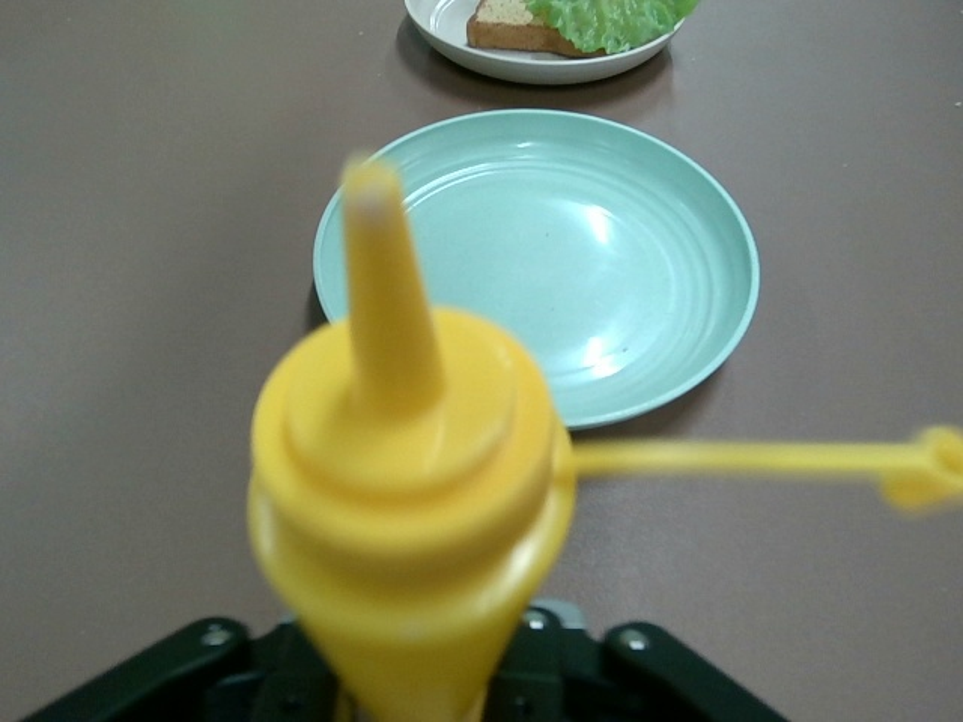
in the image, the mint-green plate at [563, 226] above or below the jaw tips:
Above
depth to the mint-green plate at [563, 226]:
0.299 m
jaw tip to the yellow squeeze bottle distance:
0.081 m
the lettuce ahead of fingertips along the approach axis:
0.239 m
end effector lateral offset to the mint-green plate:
Right 0.052 m
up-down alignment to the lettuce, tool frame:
Up 0.252 m
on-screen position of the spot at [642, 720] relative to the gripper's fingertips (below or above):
Below
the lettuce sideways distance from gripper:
Right 0.095 m
